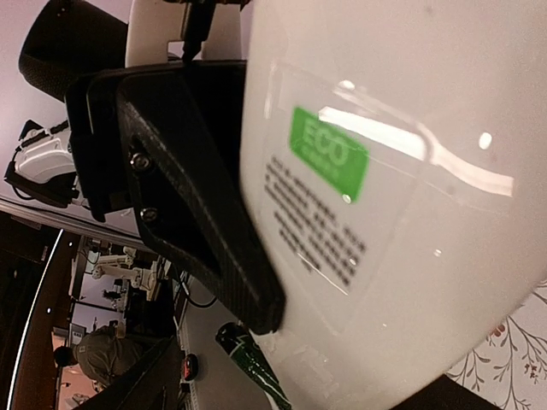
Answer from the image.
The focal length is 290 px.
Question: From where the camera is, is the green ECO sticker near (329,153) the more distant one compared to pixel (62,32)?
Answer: No

